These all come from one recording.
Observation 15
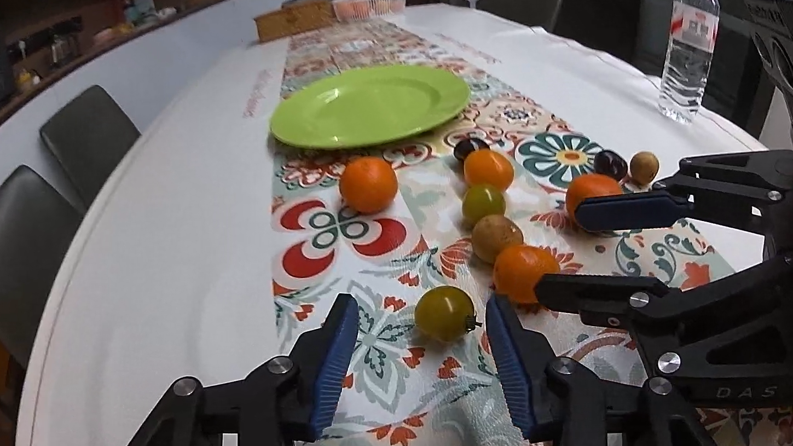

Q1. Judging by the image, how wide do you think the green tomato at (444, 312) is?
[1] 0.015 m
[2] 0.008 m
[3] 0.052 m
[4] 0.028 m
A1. 4

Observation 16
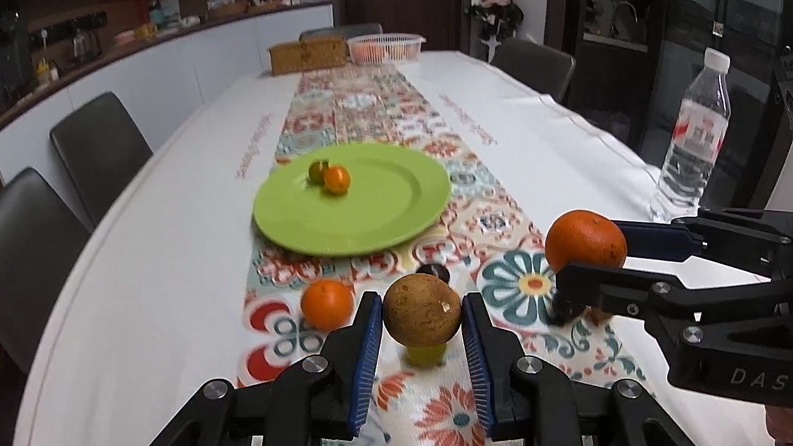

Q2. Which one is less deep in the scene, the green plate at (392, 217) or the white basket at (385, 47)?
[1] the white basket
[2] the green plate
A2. 2

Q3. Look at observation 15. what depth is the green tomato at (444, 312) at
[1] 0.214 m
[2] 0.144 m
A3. 2

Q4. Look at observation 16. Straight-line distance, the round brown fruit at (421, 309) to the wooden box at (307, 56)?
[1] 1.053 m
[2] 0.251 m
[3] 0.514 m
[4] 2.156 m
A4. 1

